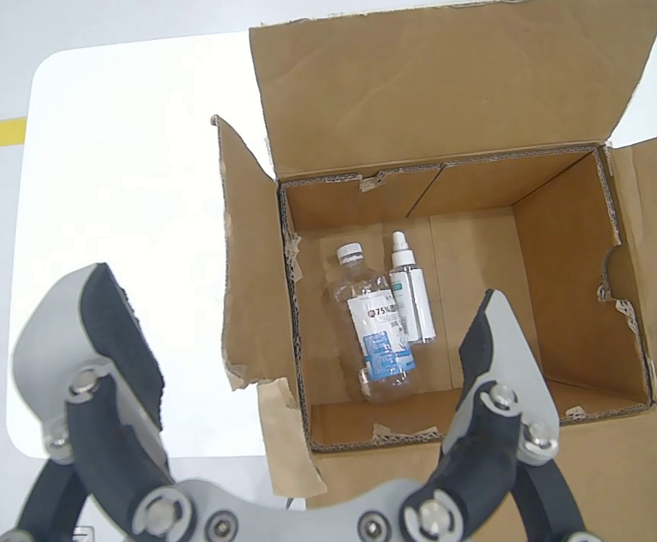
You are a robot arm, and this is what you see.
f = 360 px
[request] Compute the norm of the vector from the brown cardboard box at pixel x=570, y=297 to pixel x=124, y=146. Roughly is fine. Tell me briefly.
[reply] approx 59 cm
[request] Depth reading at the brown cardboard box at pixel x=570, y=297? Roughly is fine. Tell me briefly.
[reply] About 39 cm.
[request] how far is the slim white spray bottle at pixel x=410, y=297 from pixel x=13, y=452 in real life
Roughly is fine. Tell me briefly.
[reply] Just about 126 cm.
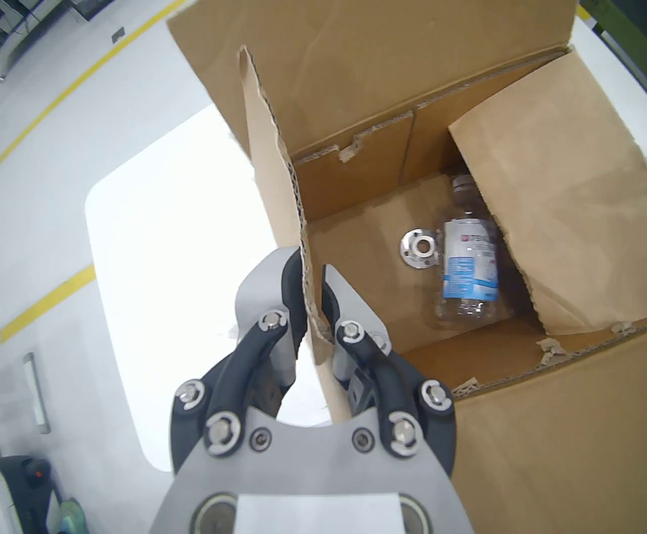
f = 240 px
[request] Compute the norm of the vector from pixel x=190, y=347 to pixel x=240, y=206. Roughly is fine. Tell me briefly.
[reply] approx 26 cm
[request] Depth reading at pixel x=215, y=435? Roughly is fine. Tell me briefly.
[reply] About 6 cm.
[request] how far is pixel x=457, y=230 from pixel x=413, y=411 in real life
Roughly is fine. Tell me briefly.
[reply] Just about 25 cm.
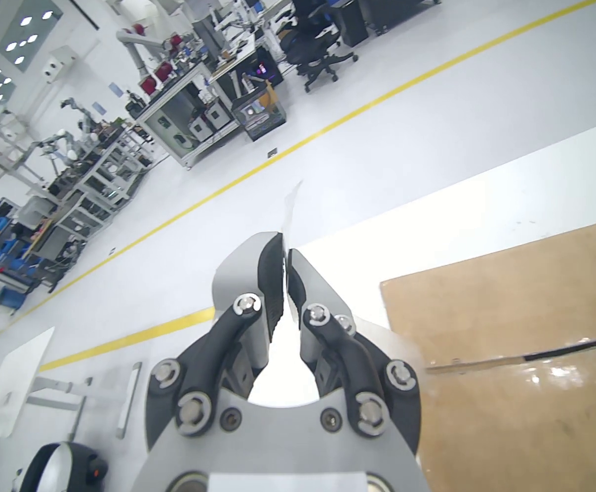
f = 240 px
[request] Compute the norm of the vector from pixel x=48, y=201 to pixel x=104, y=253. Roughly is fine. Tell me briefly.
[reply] approx 201 cm
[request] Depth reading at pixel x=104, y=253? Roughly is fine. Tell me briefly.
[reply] About 310 cm.
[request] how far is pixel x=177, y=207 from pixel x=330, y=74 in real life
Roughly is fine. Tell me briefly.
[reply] Just about 234 cm.
